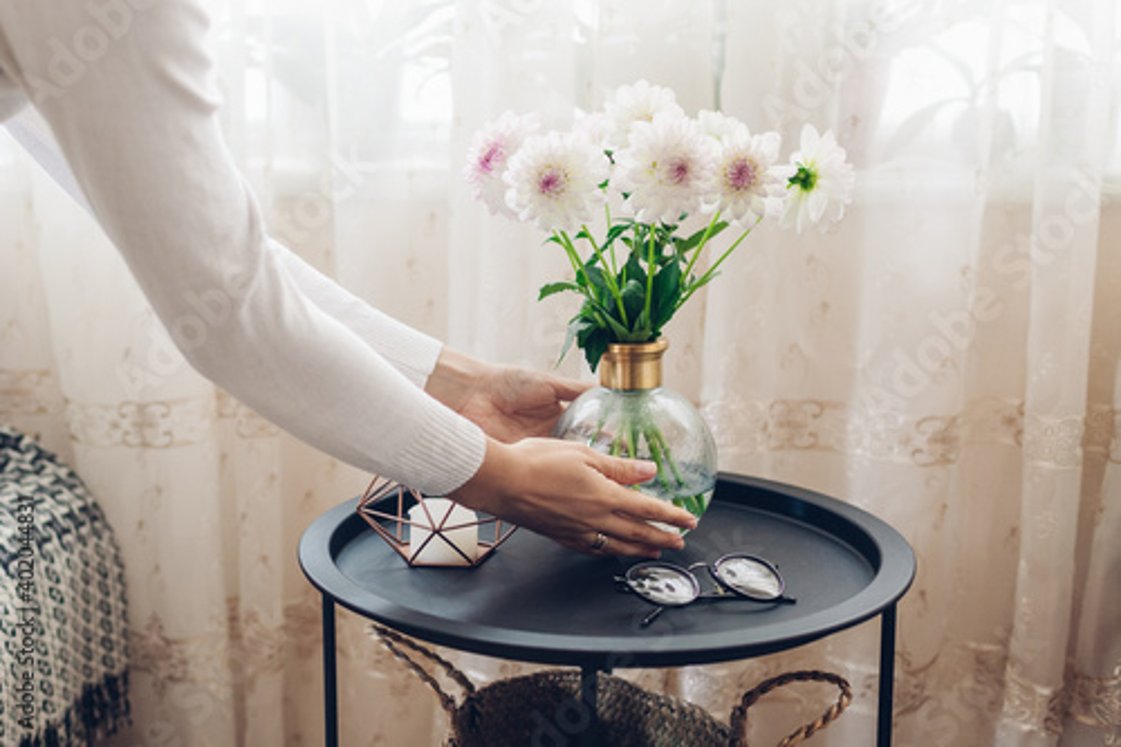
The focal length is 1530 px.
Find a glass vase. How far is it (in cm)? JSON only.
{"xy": [646, 427], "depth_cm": 111.4}
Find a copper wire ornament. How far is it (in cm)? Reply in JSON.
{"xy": [395, 523], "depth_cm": 124.1}
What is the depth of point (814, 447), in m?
1.49
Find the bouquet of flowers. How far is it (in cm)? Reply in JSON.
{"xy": [651, 243], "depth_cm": 109.9}
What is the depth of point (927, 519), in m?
1.46
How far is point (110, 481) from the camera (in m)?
1.48
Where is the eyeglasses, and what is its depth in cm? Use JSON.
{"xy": [689, 588], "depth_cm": 107.7}
